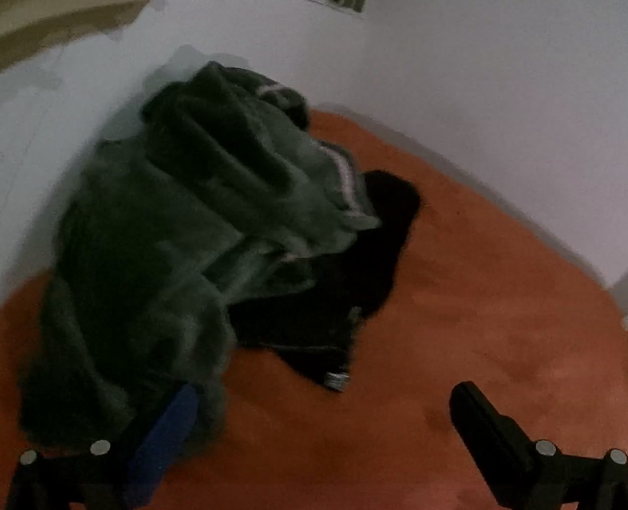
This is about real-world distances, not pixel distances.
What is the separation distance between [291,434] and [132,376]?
0.198 meters

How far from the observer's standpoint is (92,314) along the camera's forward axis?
261 mm

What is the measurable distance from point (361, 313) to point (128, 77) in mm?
551

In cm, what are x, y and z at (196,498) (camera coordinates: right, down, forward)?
(-13.3, 25.8, 23.3)

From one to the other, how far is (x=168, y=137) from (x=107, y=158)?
0.382 ft

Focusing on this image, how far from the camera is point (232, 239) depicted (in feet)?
1.126

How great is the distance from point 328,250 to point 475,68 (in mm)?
979

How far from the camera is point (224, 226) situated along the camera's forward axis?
13.37 inches

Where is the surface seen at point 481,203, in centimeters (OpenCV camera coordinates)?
(54.2, -18.2, 87.8)

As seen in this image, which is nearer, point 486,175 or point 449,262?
point 449,262

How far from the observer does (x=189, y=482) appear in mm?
244

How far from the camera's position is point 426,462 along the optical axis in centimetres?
31.5

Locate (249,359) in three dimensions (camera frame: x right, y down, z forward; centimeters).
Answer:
(-8.6, 13.5, 37.5)

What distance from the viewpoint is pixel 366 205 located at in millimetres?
502

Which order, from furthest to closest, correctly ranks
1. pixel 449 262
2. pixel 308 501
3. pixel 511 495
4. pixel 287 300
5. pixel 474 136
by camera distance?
pixel 474 136 > pixel 449 262 > pixel 287 300 > pixel 308 501 > pixel 511 495

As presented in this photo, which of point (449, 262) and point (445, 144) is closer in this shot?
point (449, 262)

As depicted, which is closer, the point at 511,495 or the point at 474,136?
the point at 511,495

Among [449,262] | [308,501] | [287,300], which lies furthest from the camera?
[449,262]

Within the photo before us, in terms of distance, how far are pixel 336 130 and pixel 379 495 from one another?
953 mm

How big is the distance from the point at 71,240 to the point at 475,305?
0.695 meters

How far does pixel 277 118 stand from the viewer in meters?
0.407

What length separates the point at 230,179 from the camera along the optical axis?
32.6 centimetres

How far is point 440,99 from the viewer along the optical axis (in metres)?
0.978
